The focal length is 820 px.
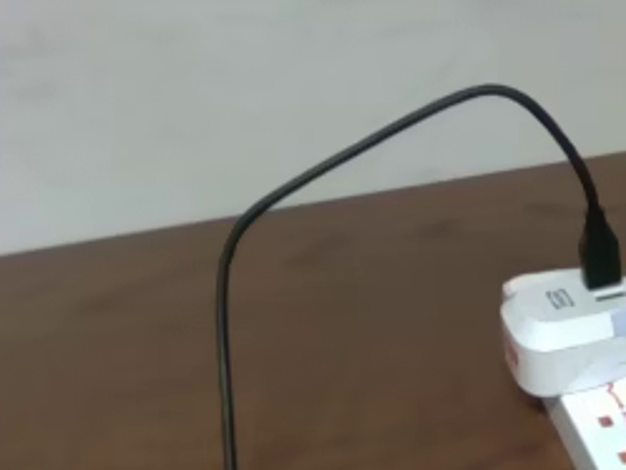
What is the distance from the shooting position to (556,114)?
0.606 metres

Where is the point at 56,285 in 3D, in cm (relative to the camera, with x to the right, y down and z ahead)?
(-17.1, 3.6, 58.3)

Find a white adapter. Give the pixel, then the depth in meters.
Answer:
(569, 327), 0.328 meters

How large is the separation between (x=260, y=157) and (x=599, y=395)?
1.147ft

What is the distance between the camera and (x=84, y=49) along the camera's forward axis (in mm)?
577

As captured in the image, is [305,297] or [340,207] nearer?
[305,297]

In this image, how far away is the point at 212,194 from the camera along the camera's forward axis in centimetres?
62.6

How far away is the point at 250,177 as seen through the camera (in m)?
0.621

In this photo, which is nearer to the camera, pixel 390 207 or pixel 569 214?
pixel 569 214

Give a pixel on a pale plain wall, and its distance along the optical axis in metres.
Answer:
[139,13], 0.568 metres

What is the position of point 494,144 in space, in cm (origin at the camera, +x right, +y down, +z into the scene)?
(13.9, -6.9, 61.8)

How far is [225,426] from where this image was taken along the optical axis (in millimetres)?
391

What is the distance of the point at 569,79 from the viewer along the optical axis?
595 mm

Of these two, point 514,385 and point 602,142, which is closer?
point 514,385

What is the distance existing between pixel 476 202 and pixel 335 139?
113 mm

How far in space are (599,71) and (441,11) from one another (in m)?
0.129

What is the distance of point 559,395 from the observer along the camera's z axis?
0.335m

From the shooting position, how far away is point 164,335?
19.46 inches

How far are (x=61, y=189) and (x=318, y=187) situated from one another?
183 millimetres
